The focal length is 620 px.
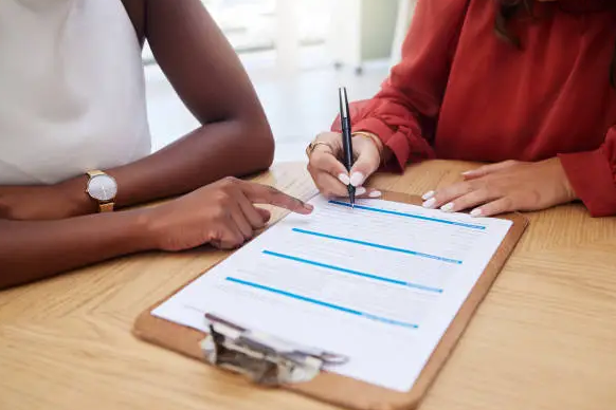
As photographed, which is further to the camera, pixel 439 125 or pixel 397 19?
pixel 397 19

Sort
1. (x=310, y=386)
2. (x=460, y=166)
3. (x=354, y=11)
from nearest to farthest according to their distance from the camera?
(x=310, y=386)
(x=460, y=166)
(x=354, y=11)

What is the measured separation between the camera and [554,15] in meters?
1.01

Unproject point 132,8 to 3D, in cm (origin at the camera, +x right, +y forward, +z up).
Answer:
(-31, 110, 35)

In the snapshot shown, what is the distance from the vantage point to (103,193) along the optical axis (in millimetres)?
928

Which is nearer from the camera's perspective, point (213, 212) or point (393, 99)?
point (213, 212)

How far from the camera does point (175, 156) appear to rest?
39.9 inches

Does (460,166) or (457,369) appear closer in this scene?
(457,369)

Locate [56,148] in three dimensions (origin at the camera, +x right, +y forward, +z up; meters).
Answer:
(-0.39, 0.96, 0.09)

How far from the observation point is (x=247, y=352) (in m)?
0.55

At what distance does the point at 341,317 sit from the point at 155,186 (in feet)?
1.54

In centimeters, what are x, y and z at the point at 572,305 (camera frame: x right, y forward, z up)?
(27, 63, -10)

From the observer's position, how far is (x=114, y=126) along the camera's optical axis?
3.42 ft

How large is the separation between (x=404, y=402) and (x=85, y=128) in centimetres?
72

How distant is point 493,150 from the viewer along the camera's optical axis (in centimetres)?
111

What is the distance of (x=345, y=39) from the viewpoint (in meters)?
2.90

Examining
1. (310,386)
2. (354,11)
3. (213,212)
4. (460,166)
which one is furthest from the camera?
(354,11)

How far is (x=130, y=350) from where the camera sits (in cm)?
59

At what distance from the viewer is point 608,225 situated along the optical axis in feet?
2.66

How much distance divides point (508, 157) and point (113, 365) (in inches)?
31.1

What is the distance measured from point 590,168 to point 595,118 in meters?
0.18

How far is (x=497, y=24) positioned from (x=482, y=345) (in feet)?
2.11

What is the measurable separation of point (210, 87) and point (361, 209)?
0.42 m
